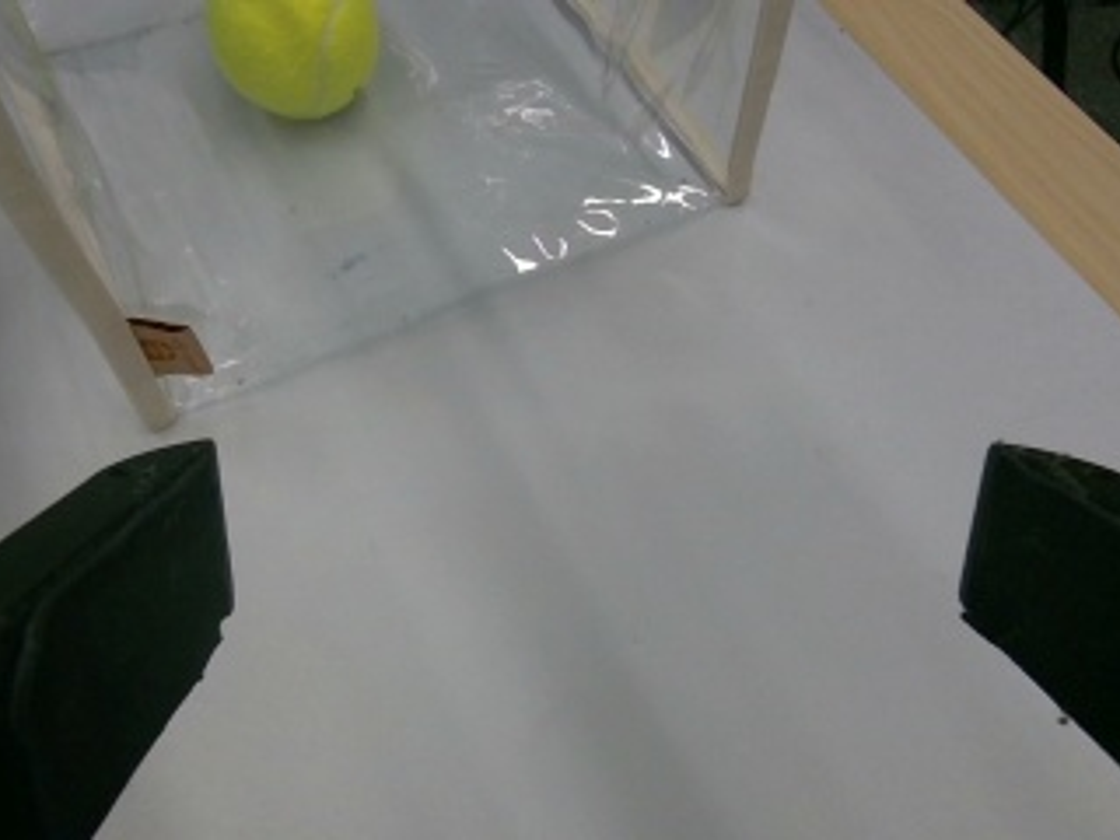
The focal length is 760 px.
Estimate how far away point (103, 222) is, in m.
0.30
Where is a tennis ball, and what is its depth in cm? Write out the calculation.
Pixel: (292, 43)
Endpoints: (215, 59), (376, 59)
Size in the image = 376 - 215 = 161 px
Actual size ≈ 6.1 cm
Distance from the camera = focal length * actual size / size in the image = 760 * 6.1 / 161 = 28.8 cm
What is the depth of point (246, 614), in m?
0.24
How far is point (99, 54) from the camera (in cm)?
34.4
